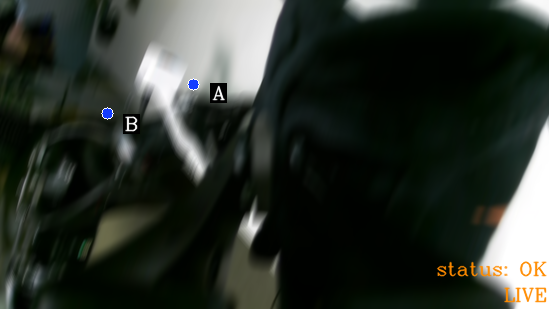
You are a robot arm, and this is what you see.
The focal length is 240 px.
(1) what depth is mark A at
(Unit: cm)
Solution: Roughly 43.8 cm from the viewpoint.
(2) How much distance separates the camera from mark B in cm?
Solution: Its depth is about 78.6 cm.
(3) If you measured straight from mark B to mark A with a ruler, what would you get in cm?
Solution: roughly 53.8 cm
